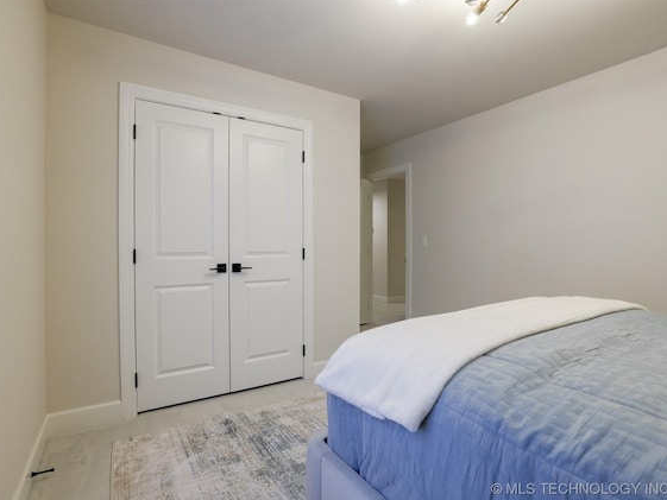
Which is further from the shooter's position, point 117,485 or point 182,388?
point 182,388

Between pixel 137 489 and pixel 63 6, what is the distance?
2508 millimetres

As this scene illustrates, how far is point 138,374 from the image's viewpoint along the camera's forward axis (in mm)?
2173

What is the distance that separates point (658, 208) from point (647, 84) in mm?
869

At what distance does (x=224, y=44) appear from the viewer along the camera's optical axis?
7.34 ft

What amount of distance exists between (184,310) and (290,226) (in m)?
1.00

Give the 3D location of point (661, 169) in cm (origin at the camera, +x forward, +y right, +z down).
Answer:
(238, 224, -55)

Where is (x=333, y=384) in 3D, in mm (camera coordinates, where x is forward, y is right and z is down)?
(1111, -1, 434)

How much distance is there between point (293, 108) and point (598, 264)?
2681mm

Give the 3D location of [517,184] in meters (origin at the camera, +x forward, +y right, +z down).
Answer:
(3.18, 1.69, -0.60)

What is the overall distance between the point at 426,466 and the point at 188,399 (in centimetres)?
199

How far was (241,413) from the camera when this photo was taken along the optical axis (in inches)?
85.6

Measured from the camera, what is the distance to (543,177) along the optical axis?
2.99 metres

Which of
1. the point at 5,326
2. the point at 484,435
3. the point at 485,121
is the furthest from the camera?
the point at 485,121

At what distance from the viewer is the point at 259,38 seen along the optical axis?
2181 mm

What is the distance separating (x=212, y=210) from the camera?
241 centimetres

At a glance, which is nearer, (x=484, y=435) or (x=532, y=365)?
(x=484, y=435)

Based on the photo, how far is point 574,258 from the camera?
9.21 feet

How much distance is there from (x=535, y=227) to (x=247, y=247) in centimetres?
247

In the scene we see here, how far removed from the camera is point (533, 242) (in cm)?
306

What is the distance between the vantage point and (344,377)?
1.09 m

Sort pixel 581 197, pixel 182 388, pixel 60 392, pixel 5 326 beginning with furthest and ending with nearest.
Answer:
pixel 581 197 → pixel 182 388 → pixel 60 392 → pixel 5 326
